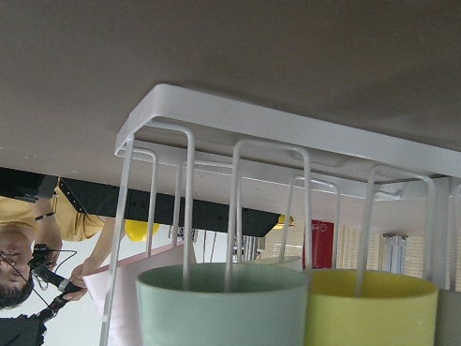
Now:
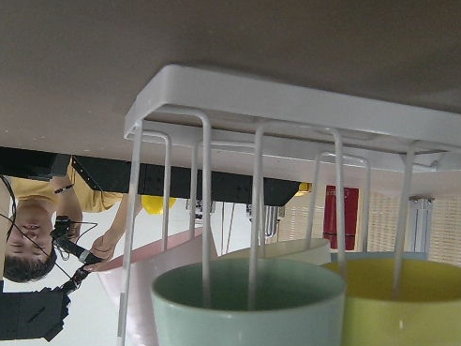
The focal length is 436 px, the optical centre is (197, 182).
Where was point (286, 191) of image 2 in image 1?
[265, 222]
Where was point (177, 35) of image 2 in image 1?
[170, 55]
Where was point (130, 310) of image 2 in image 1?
[114, 312]
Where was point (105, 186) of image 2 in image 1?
[90, 208]
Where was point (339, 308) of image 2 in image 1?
[302, 297]
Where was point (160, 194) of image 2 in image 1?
[144, 218]
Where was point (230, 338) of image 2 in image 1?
[205, 317]
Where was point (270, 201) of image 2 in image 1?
[250, 231]
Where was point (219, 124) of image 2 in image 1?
[203, 146]
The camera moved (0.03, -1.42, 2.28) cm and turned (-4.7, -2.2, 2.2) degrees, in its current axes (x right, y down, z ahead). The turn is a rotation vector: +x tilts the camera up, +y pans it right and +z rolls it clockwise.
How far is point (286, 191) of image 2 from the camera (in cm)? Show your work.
In image 1: (265, 222)
Lens distortion: small
Without the rotation = (265, 222) rotated by (4.7, 2.2, -2.2) degrees = (283, 183)
Disparity in y = 183 - 191 = -8 px, too small to triangulate
Estimated depth ≈ 76.1 cm
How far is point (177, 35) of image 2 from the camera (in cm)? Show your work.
In image 1: (170, 55)
Lens distortion: small
Without the rotation = (170, 55) rotated by (4.7, 2.2, -2.2) degrees = (181, 16)
Disparity in y = 16 - 35 = -19 px
Pixels from centre = 16 - 182 = -166 px
Depth = (focal length * move down - pixels from centre * move ahead) / disparity = (436 * (-1.42) - (-166) * 2.28) / (-19) = (-619.12 - (-378.48)) / (-19) = -240.64 / (-19) = 12.7 cm
